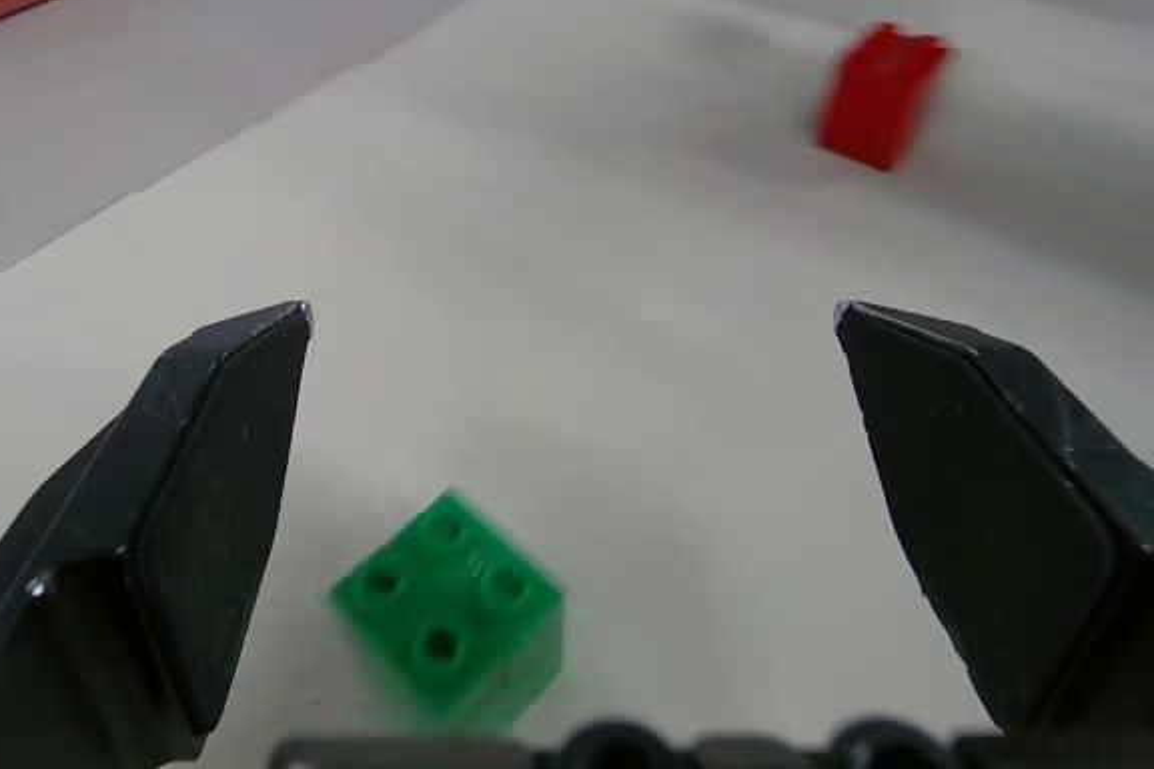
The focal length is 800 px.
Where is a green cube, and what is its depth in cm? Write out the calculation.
Pixel: (451, 613)
Edge pixels: (391, 682), (534, 562)
Span in pixels = √((534 - 391)² + (682 - 562)²) = 187 px
Actual span ≈ 3.1 cm
Depth = focal length × actual span / span in pixels = 800 × 3.1 / 187 = 13.3 cm
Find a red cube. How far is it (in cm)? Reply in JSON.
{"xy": [880, 97], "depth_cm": 26.6}
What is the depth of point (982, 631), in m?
0.074
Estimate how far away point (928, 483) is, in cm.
8.3
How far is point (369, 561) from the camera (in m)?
0.141
